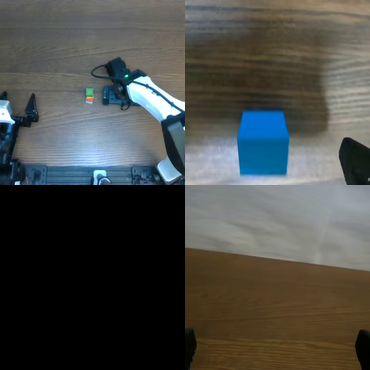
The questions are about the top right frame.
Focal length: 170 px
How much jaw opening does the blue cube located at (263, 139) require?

2.5 cm

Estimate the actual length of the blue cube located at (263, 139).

3.6 cm

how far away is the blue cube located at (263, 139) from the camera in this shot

8.2 cm

